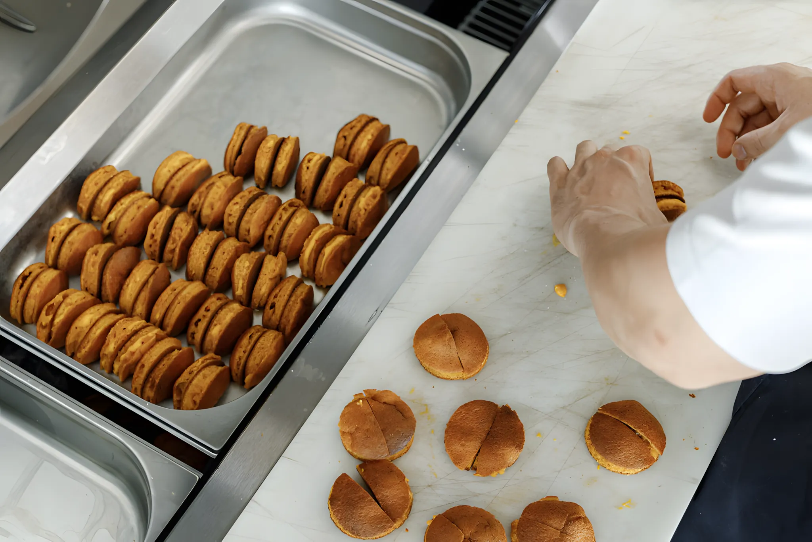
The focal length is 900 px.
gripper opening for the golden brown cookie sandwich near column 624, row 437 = 0.067 metres
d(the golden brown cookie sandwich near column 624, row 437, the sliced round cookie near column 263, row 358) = 0.325 metres
